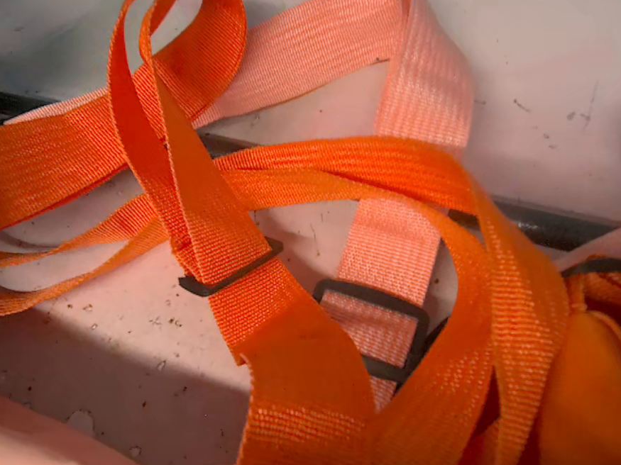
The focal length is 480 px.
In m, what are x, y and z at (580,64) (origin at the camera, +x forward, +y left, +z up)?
(0.250, -0.131, 0.076)

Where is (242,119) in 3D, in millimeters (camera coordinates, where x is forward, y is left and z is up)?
(268, 39, 58)

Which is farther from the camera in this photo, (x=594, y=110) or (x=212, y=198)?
(x=594, y=110)

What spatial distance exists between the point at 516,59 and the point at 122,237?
0.709 ft

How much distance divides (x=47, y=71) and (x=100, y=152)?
14.0cm

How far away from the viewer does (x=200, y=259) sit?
0.174 meters

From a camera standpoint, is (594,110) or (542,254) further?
(594,110)

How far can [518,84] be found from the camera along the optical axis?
0.251 m

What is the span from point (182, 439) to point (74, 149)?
0.427 ft

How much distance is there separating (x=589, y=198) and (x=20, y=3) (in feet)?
1.293

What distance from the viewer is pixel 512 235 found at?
0.140 m

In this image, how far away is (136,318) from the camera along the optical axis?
0.223 meters

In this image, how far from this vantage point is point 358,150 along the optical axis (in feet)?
0.628

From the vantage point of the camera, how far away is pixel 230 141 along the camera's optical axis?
26.0 cm

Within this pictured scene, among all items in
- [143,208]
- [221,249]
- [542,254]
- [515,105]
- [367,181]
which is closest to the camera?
[542,254]

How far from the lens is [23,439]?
0.139 m

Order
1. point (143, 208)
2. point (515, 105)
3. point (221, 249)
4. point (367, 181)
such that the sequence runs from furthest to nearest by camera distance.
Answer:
point (515, 105)
point (143, 208)
point (367, 181)
point (221, 249)

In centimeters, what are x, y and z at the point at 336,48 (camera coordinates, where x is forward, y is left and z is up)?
(26.3, -1.3, 9.1)

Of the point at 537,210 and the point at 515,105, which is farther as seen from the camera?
the point at 515,105

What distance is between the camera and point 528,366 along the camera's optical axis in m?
0.123

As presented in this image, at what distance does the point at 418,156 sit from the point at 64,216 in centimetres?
18.4

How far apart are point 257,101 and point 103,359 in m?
0.144

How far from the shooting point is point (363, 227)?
202mm
